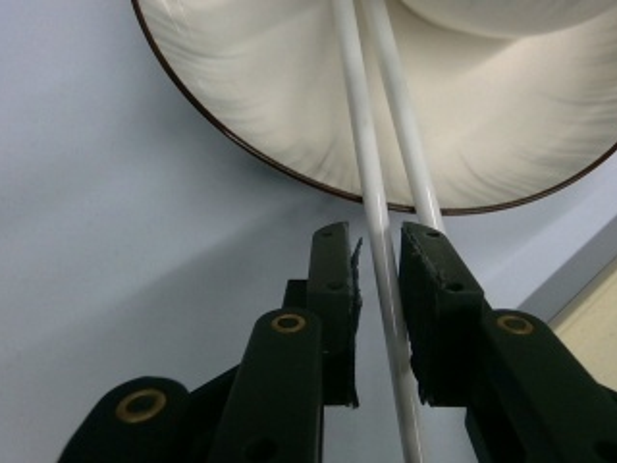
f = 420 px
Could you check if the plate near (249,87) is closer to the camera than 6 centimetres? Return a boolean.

False

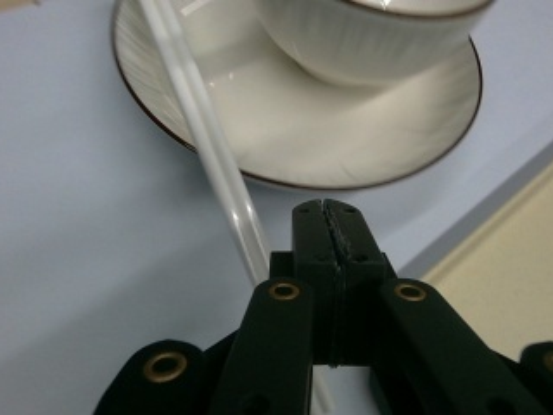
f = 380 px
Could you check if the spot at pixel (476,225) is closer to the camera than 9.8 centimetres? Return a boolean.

False

